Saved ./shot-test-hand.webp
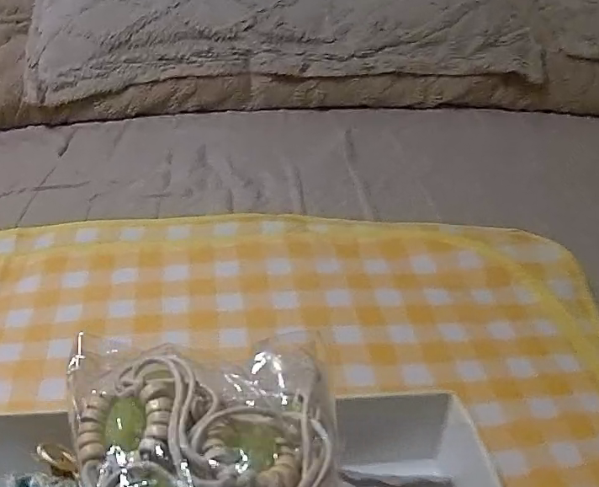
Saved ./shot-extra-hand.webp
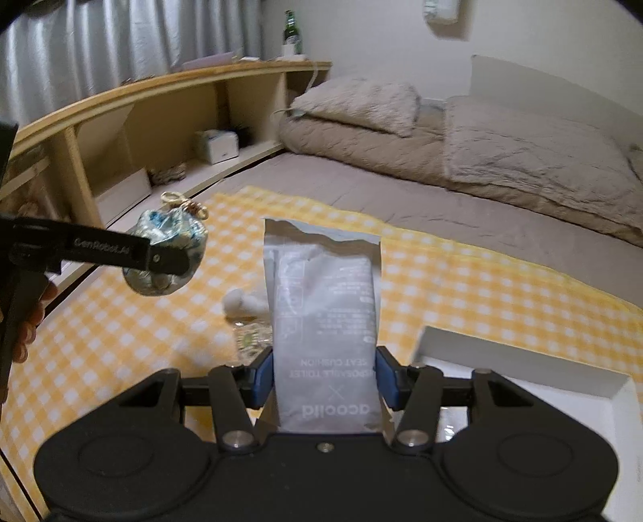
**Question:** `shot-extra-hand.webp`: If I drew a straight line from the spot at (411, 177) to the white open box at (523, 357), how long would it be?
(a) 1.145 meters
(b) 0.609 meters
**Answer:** (b) 0.609 meters

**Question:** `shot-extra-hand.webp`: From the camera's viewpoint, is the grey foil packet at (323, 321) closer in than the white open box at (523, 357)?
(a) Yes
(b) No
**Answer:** (a) Yes

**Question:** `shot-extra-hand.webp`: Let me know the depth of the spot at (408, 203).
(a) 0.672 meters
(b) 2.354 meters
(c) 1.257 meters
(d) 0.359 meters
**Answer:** (a) 0.672 meters

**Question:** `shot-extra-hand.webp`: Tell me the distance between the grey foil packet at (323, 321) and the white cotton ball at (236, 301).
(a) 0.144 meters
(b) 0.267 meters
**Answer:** (b) 0.267 meters

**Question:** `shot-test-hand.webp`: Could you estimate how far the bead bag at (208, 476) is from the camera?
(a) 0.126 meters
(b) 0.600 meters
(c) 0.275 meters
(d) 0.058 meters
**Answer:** (a) 0.126 meters

